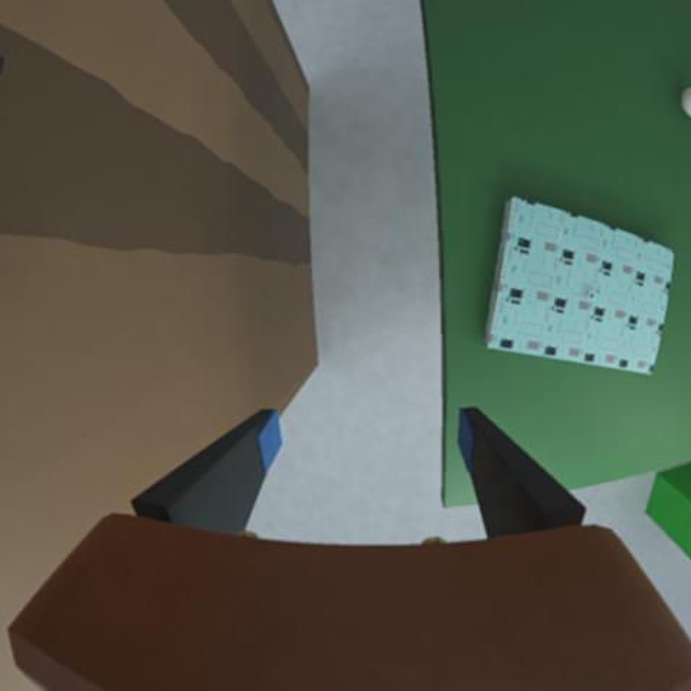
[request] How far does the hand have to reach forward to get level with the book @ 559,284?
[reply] I'd say 23.8 cm.
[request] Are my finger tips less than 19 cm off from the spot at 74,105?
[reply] Nope.
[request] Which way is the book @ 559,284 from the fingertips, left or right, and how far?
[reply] Close to 19.8 cm to the right.
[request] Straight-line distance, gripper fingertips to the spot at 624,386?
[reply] Looks like 42.3 cm.
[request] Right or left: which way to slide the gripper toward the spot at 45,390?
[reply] Left.
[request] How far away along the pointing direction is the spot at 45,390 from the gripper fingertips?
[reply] 3.9 cm more.
